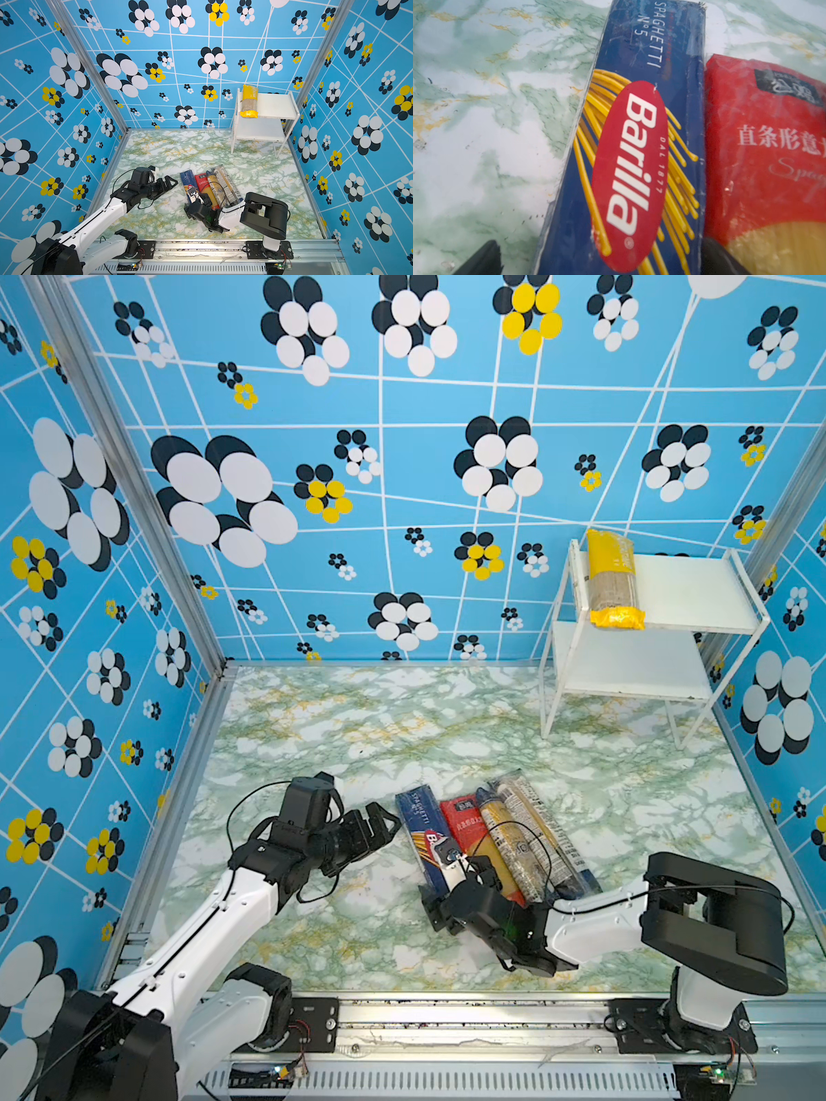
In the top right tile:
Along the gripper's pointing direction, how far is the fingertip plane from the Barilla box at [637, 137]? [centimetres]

2.7 centimetres

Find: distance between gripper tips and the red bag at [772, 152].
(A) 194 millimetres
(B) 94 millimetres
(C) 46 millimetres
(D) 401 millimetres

B

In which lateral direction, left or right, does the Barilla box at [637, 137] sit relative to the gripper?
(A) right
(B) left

A

